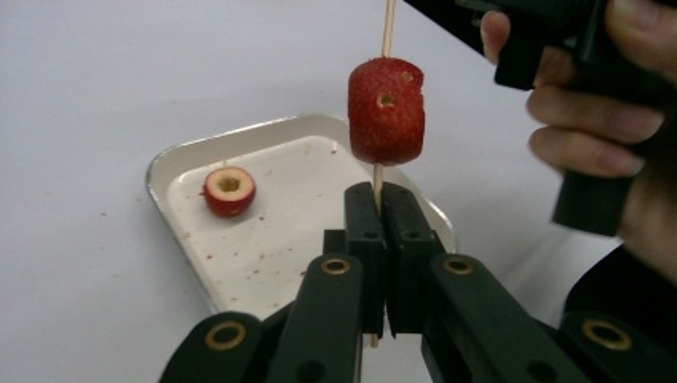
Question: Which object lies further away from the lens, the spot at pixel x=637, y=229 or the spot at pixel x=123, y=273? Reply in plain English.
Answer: The spot at pixel x=123, y=273 is further away.

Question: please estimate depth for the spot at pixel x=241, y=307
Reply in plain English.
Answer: Around 6.7 inches.

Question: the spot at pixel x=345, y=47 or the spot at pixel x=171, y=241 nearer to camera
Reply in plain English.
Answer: The spot at pixel x=171, y=241 is in front.

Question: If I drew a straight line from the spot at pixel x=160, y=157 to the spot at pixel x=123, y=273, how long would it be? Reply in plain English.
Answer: Around 2.7 inches.

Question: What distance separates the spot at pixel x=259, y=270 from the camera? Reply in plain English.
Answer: That's 7.4 inches.

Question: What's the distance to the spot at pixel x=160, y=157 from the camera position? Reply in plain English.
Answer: 7.9 inches or so.

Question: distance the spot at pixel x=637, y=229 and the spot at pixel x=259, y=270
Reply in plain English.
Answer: I'd say 6.9 inches.

